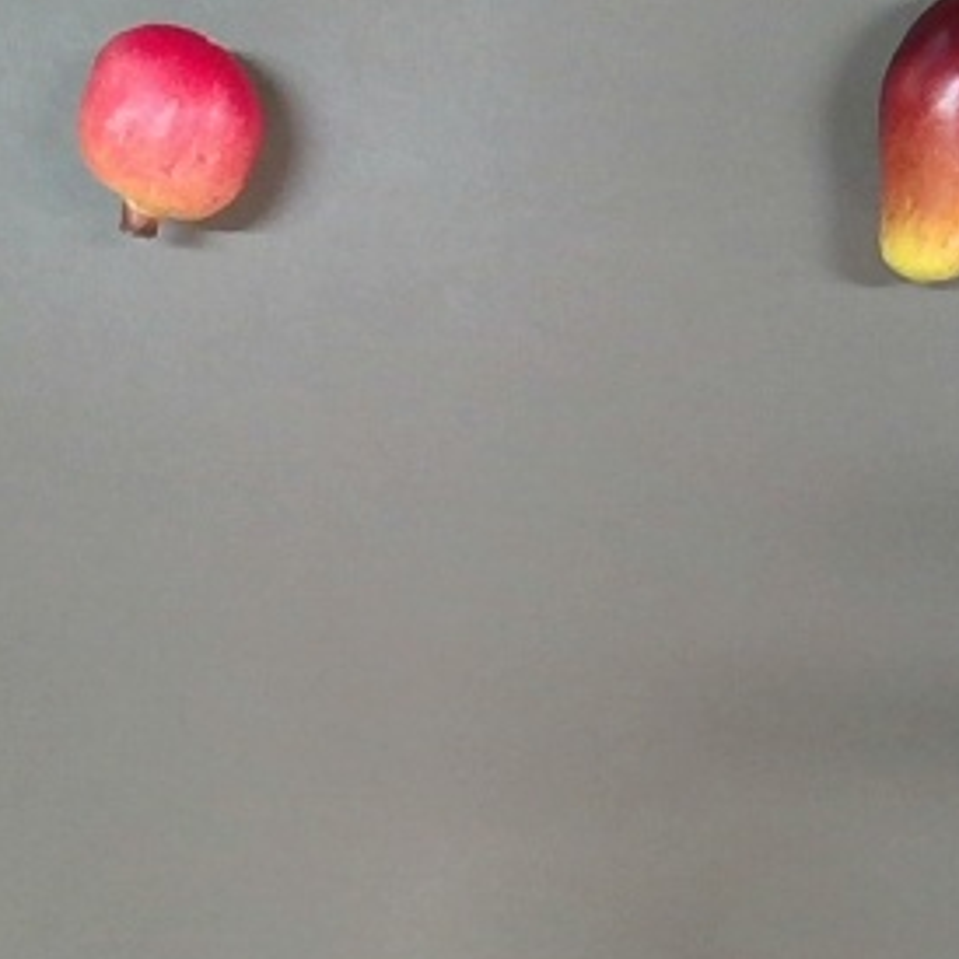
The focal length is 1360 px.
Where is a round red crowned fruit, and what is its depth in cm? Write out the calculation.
Pixel: (166, 117)
Endpoints: (141, 25), (196, 217)
Apparent span = √((196 - 141)² + (217 - 25)²) = 200 px
Physical span ≈ 7.9 cm
Depth = focal length · physical span / apparent span = 1360 · 7.9 / 200 = 53.7 cm
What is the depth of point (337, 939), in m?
0.682
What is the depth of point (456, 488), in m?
0.636
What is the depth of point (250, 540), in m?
0.647
